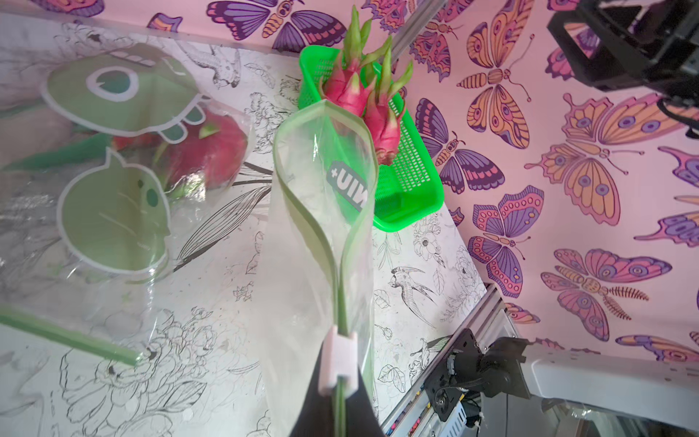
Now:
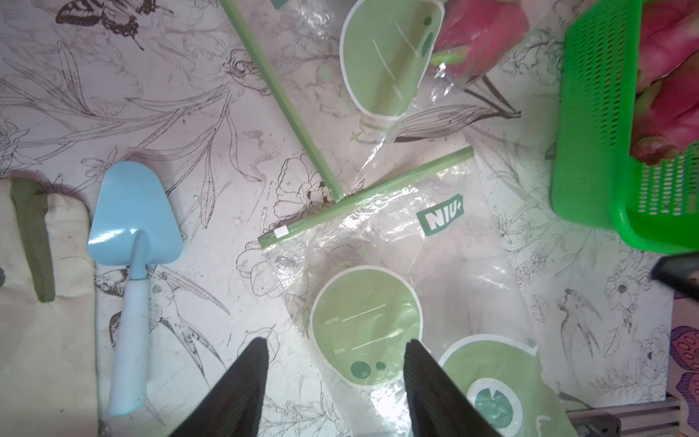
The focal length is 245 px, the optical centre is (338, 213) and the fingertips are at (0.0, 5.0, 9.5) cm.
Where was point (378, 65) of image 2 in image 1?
[117, 229]
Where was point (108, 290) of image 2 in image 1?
out of view
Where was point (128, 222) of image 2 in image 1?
out of view
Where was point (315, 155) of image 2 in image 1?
[84, 342]
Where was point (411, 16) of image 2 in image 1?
[125, 183]
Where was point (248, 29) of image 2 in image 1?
out of view
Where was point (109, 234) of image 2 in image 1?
out of view
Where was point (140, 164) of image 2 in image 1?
out of view
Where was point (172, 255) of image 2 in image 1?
out of view
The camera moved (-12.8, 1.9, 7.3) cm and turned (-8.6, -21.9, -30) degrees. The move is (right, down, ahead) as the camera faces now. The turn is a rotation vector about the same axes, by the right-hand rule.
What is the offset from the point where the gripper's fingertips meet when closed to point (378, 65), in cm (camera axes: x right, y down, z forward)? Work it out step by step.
In image 1: (117, 229)
Lens distortion: small
Without the rotation = (117, 229) rotated by (8.6, 21.9, 30) degrees = (266, 123)
Parallax in x = 266 − 378 = -112 px
Pixels from centre = 266 − 338 = -72 px
Depth = (focal length × move right − pixels from centre × move ahead) ÷ parallax = (245 × (-12.8) − (-72) × 7.3) ÷ (-112) = (-3136 − (-525.6)) ÷ (-112) = -2610.4 ÷ (-112) = 23.3 cm
Right of the camera ≈ 3.9 cm
Down from the camera ≈ -13.2 cm
From the fingertips = (right, down, depth) − fingertips = (3.9, -13.2, 23.3) − (0.0, 5.0, 9.5) = (3.9, -18.2, 13.8) cm
Between the fingers? no
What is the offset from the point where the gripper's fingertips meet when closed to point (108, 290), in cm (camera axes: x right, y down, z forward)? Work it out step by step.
In image 1: out of view, so can't triangulate
Depth ≈ 21.9 cm
Right of the camera ≈ -20.5 cm
Down from the camera ≈ 6.5 cm
From the fingertips = (right, down, depth) − fingertips = (-20.5, 6.5, 21.9) − (0.0, 5.0, 9.5) = (-20.5, 1.5, 12.4) cm
Between the fingers? no
